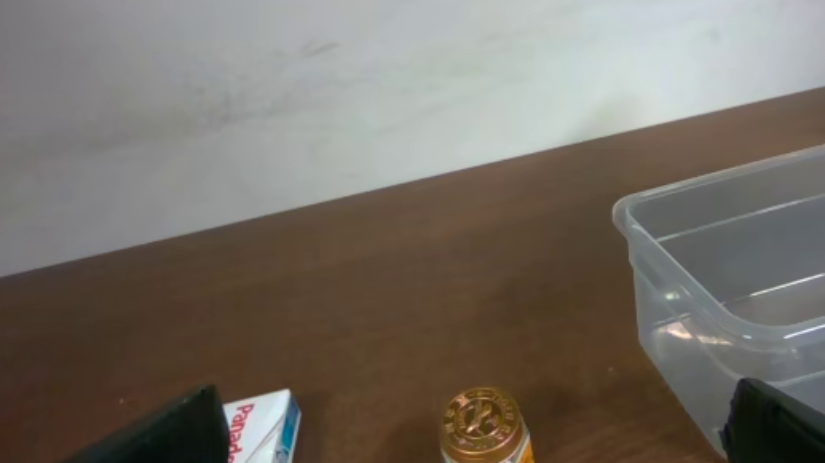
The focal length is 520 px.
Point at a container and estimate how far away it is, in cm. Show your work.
Pixel: (485, 435)
Endpoints: (444, 456), (529, 443)
Span in the image = √((529 - 444)² + (456 - 443)²) = 86 px
Actual span ≈ 4.0 cm
Depth = focal length × actual span / span in the image = 520 × 4.0 / 86 = 24.2 cm
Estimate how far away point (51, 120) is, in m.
0.531
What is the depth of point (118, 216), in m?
0.587
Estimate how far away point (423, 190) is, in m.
0.600
